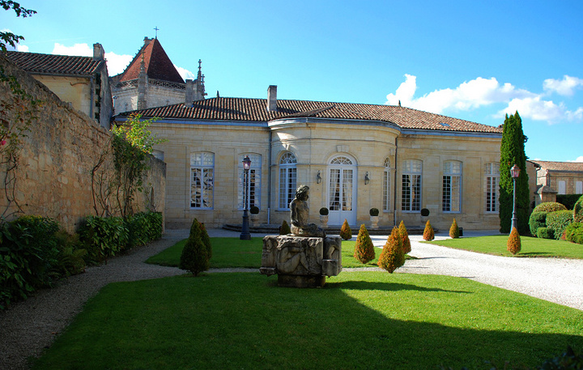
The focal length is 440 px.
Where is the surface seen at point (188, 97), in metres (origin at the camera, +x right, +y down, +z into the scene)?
(-6.11, -5.17, 25.92)

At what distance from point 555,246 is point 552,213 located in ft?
16.2

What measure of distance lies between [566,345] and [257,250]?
9478 mm

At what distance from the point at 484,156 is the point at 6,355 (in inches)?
1022

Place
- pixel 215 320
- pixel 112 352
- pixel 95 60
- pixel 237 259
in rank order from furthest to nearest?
pixel 95 60 > pixel 237 259 > pixel 215 320 > pixel 112 352

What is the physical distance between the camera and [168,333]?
4.67 m

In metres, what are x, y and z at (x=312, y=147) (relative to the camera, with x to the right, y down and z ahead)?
(1.09, -1.89, 22.23)

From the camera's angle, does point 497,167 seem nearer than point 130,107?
Yes

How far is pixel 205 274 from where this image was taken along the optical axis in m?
8.61

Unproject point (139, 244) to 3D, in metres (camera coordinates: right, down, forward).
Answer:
(-4.75, 1.88, 13.72)

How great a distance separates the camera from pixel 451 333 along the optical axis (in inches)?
188

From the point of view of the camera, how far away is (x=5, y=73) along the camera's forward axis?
21.0ft

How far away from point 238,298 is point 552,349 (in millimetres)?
3868

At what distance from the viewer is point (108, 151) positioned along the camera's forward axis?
1199cm

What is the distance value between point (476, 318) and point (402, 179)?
20.5 m

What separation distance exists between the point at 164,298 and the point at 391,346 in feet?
11.1

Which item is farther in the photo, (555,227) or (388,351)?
(555,227)

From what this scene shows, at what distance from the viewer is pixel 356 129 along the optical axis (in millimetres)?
22453

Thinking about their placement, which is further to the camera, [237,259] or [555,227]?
[555,227]

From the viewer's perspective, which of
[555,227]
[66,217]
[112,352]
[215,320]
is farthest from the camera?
[555,227]

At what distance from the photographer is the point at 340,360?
402 cm

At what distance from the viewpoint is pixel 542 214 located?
20406 mm

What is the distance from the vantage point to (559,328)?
5.12 metres
